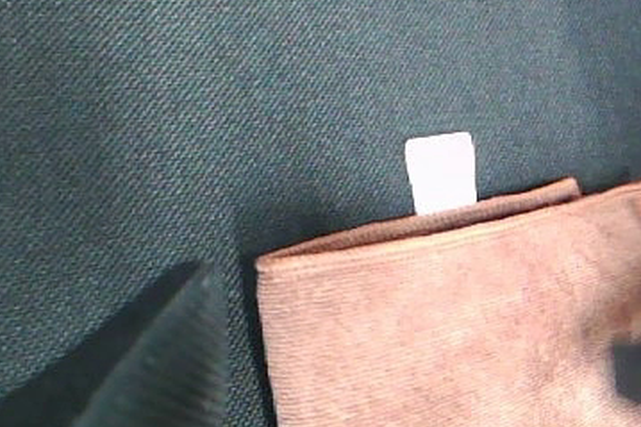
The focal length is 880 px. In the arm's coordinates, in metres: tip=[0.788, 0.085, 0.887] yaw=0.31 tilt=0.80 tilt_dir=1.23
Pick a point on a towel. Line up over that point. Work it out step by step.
Towel: pixel (479, 401)
Spot straight below the gripper: (134, 313)
Offset right in the image: about 0.117 m
Offset up in the image: about -0.028 m
Image right, in the arm's axes = (cos(yaw), sin(yaw)) = (cos(0.31), sin(0.31)) = (0.952, 0.305)
Image up, in the arm's axes = (-sin(yaw), cos(yaw)) = (-0.305, 0.952)
Move = offset right * image right + offset up * image up = 0.117 * (0.952, 0.305) + (-0.028) * (-0.305, 0.952) = (0.120, 0.009) m
Target = tip + move = (0.788, 0.085) + (0.120, 0.009) = (0.908, 0.094) m
Length of the move = sqrt(0.120^2 + 0.009^2) = 0.120 m
Lined up to begin with (within 0.02 m)? 0.120 >= 0.02, so no
